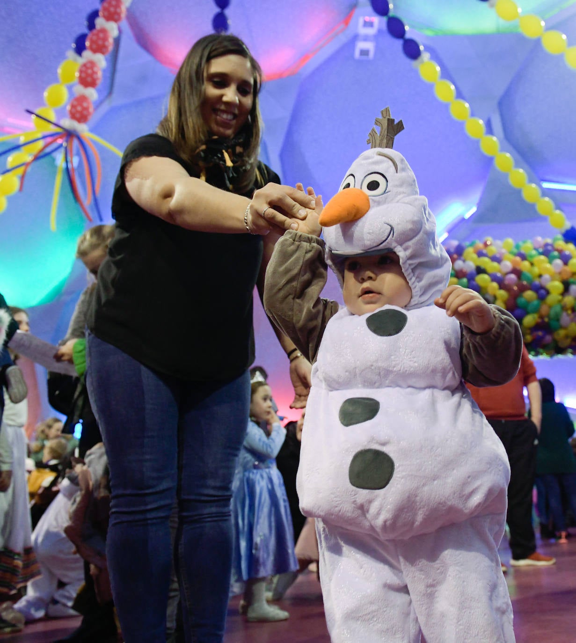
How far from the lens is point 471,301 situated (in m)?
1.14

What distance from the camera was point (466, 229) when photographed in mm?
8438

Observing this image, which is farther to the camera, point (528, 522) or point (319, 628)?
point (528, 522)

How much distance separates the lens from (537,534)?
6535mm

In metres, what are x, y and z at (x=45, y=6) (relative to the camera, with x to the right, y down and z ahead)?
(-2.20, -2.86, 6.52)

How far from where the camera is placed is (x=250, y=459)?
3.45 m

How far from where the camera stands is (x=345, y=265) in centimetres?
139

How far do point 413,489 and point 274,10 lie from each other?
261 inches

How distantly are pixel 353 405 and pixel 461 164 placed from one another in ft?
23.6

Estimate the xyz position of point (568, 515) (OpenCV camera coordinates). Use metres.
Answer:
(2.26, 1.57, 5.79)

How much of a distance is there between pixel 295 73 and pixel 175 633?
6985mm

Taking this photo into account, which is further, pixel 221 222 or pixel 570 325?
pixel 570 325

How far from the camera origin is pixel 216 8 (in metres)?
6.83

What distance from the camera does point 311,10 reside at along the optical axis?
23.1ft

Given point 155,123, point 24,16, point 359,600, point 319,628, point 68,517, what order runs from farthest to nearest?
point 155,123 → point 24,16 → point 68,517 → point 319,628 → point 359,600

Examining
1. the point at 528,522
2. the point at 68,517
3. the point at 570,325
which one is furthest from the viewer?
the point at 570,325

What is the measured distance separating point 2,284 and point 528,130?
6.00 m

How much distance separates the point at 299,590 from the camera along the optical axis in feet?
12.1

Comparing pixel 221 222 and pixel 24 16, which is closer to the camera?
pixel 221 222

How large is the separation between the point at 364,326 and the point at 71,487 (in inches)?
80.9

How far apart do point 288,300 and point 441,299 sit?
317 millimetres

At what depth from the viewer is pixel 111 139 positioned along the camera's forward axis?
25.5 feet

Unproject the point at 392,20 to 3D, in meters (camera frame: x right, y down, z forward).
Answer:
(0.77, -2.22, 5.29)
